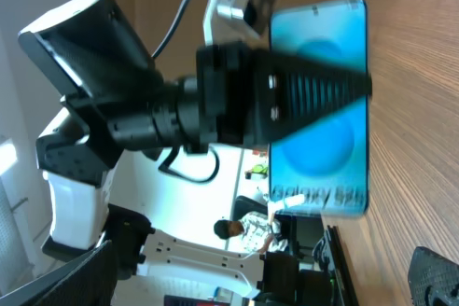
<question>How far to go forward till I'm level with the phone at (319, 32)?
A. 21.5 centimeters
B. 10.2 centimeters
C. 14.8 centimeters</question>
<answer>C</answer>
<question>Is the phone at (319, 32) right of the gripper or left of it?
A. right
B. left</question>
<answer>A</answer>
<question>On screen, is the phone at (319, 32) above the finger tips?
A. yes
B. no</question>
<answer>A</answer>
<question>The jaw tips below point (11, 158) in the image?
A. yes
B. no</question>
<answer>A</answer>
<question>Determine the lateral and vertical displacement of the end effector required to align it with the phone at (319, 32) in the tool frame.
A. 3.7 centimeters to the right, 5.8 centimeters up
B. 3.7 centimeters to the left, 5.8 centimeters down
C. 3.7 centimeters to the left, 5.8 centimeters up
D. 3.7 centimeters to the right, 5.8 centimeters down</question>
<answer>A</answer>
